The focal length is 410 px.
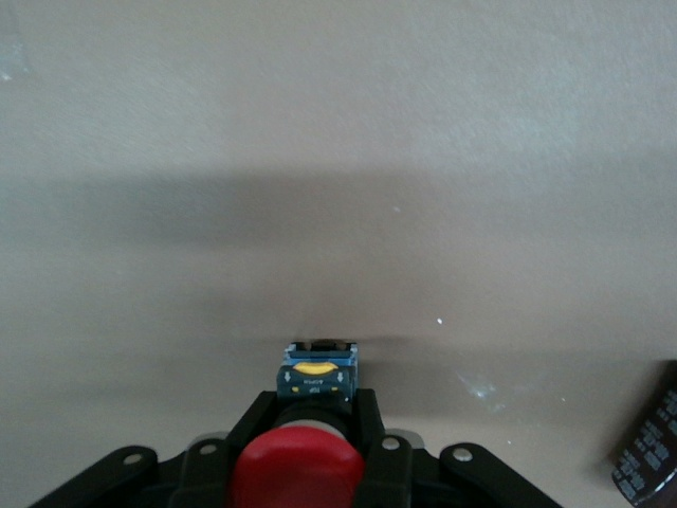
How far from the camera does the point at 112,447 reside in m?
0.20

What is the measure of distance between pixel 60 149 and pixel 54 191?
18mm

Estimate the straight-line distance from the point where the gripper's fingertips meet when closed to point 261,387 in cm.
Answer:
3.6

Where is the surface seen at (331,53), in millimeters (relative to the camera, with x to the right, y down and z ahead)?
(-4, -76, 151)

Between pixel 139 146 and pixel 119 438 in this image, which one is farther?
pixel 119 438

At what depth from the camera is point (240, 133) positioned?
161 millimetres

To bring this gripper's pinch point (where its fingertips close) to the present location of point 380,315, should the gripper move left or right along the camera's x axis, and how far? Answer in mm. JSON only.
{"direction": "right", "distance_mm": 27}

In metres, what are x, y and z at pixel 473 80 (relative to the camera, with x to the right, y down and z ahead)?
(0.048, -0.065, 0.149)

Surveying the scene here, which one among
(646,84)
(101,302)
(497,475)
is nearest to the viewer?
(497,475)

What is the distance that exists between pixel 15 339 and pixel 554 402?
25.0 cm

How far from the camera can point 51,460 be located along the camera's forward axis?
0.21 m

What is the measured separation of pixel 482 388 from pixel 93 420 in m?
0.19

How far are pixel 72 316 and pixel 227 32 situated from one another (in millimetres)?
143

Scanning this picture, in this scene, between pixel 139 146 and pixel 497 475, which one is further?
pixel 139 146

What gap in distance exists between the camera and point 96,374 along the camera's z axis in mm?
194

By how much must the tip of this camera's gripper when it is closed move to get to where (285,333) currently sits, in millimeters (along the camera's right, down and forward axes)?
(-15, -29, 16)

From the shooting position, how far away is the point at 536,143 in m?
0.15

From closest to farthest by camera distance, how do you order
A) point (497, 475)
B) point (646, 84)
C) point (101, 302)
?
point (497, 475) < point (646, 84) < point (101, 302)

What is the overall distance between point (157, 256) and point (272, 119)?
77 millimetres

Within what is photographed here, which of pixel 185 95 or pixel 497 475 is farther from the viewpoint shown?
pixel 185 95

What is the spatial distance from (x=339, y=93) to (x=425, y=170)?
44 millimetres

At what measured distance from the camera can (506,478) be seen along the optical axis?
94 millimetres

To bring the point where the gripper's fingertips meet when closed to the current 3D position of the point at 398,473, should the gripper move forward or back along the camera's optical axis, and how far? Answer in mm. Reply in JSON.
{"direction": "back", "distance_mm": 65}

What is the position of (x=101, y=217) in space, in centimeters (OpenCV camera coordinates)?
(-10.3, -1.8, 17.4)

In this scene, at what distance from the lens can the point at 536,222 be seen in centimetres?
15.9

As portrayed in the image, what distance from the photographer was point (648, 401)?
174mm

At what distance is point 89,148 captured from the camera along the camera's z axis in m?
0.17
